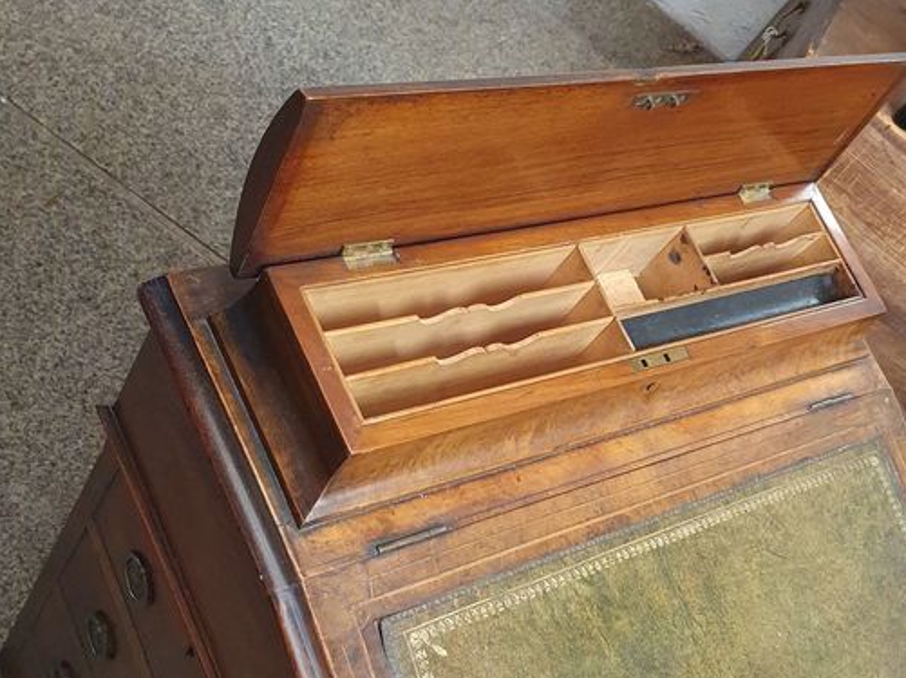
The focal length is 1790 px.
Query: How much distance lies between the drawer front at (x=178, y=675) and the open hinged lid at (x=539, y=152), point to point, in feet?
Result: Roughly 1.6ft.
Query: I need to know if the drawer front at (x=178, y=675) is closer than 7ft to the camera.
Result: yep
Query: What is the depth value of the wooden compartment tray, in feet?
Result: Approximately 4.6ft.
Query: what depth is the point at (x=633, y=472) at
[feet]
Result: I'd estimate 4.6ft.
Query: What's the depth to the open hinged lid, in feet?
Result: About 4.2ft.
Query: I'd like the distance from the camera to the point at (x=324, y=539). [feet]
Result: 4.1ft, roughly.
